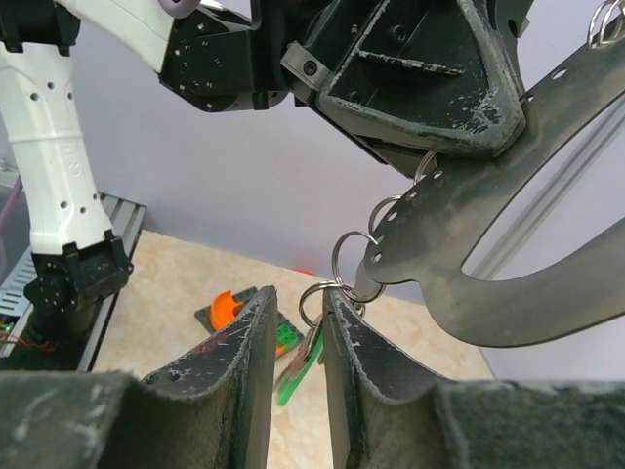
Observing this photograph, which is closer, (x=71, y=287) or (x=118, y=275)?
(x=71, y=287)

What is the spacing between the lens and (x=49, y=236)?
1.339 feet

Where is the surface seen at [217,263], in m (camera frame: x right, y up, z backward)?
(-0.167, -0.051, -0.741)

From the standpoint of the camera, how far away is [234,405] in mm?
70

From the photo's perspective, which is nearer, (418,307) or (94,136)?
(94,136)

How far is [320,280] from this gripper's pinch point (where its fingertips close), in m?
0.694

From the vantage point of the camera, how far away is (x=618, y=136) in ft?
2.522

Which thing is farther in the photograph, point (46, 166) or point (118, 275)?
point (118, 275)

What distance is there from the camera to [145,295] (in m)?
0.617

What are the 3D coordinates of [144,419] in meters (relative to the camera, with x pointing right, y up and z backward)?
(-0.016, -0.018, -0.040)

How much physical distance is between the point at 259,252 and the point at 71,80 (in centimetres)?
50.4

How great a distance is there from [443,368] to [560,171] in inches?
17.68

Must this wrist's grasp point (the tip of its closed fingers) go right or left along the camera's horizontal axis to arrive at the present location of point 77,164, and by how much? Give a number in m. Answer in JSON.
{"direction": "left", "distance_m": 0.229}

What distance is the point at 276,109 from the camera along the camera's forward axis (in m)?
0.696

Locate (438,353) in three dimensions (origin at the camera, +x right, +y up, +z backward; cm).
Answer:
(24.5, -23.0, -81.6)

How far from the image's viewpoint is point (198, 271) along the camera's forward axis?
70.6 centimetres

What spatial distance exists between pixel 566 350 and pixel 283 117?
63.8 centimetres

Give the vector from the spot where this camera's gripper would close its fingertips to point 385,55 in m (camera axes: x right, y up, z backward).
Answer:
(0.032, 0.091, -0.015)

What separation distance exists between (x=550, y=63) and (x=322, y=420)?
0.679 meters

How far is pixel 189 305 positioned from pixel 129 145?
11.45 inches

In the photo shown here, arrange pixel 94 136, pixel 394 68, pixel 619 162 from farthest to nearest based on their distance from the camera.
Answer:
pixel 619 162 > pixel 94 136 > pixel 394 68

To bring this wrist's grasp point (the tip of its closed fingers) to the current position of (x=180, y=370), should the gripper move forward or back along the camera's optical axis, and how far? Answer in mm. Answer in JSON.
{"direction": "back", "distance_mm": 72}

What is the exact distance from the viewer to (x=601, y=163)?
78.5cm

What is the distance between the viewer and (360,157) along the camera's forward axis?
762 millimetres

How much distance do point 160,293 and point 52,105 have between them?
1.052ft

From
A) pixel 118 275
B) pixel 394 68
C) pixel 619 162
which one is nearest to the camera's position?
pixel 394 68

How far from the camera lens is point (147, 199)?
2.505 feet
